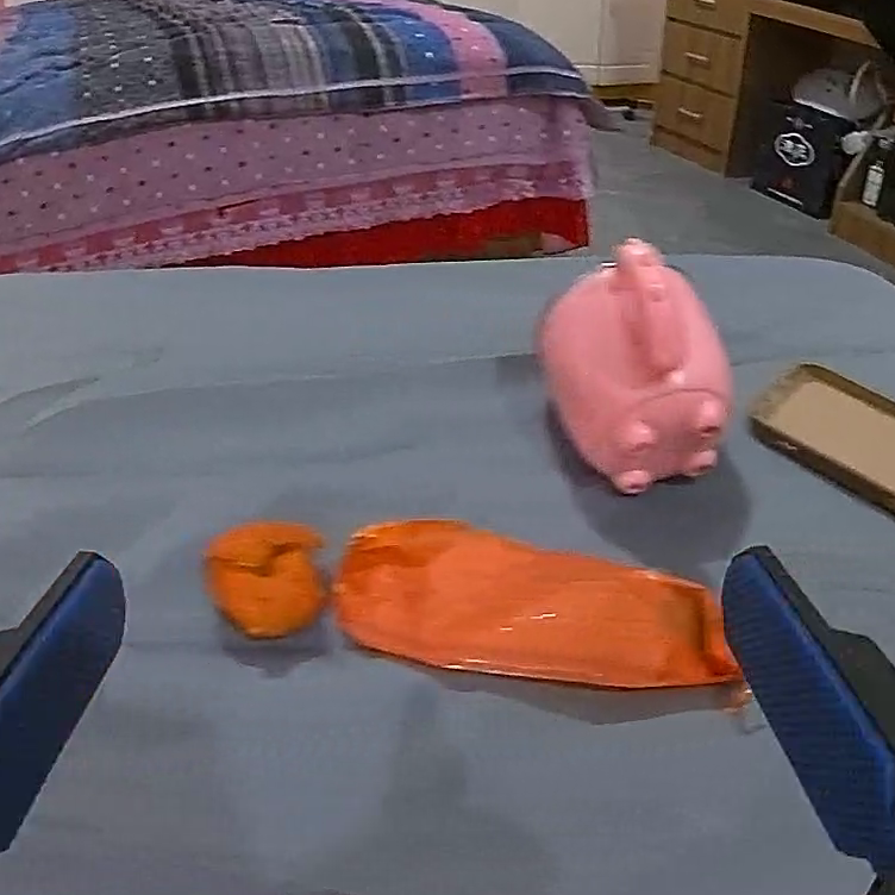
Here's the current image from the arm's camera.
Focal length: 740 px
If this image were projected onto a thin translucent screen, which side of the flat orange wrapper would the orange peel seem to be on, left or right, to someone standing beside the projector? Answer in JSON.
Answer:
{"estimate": "left"}
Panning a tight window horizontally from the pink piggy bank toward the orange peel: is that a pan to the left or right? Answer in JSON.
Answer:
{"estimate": "left"}
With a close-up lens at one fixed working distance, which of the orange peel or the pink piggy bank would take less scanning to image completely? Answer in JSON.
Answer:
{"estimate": "the orange peel"}
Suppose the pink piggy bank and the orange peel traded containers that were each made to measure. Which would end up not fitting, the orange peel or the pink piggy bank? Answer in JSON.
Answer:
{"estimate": "the pink piggy bank"}
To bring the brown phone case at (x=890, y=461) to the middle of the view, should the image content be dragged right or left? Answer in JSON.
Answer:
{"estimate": "left"}
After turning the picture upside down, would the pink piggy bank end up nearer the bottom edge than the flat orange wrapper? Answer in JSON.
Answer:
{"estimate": "yes"}
